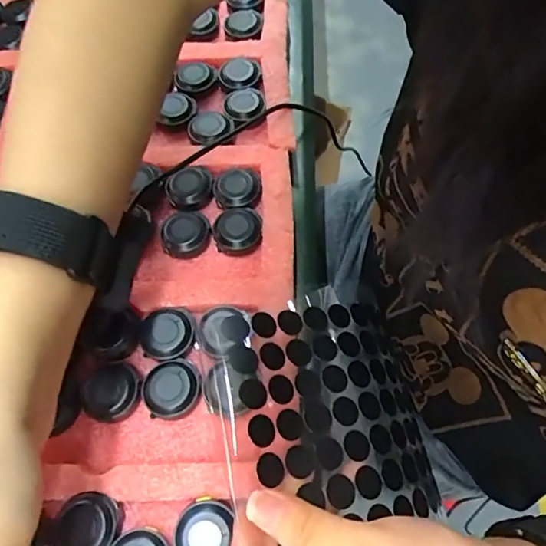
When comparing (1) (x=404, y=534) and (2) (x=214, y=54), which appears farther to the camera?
(2) (x=214, y=54)

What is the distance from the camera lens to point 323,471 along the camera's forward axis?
0.681ft

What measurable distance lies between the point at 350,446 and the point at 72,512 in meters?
0.133

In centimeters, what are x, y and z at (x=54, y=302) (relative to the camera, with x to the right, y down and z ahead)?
(-8.1, 1.1, 17.6)

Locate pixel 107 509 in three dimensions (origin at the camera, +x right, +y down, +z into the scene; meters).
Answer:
(-0.078, 0.111, 0.223)

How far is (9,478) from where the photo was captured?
0.156m

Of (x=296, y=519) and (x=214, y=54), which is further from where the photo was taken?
(x=214, y=54)

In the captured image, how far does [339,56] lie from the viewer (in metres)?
1.234

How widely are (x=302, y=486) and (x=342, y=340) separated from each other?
75mm

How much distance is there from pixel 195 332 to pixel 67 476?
0.302 ft

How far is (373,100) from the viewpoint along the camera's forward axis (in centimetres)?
137.9

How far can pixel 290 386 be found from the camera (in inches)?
8.71

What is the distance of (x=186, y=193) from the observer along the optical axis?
0.296m

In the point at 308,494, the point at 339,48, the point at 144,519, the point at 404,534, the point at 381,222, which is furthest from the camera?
the point at 339,48

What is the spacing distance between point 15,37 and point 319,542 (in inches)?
16.16

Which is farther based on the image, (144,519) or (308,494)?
(144,519)

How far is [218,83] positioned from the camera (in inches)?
13.55

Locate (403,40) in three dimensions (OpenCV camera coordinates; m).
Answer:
(0.374, -0.665, 1.360)

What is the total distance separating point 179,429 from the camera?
24.6 centimetres

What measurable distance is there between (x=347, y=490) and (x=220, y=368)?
86 mm

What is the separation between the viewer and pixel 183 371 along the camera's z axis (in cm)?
24.7

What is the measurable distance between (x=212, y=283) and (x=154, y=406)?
75 millimetres

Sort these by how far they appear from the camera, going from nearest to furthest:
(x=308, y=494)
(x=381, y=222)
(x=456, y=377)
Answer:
(x=308, y=494)
(x=456, y=377)
(x=381, y=222)
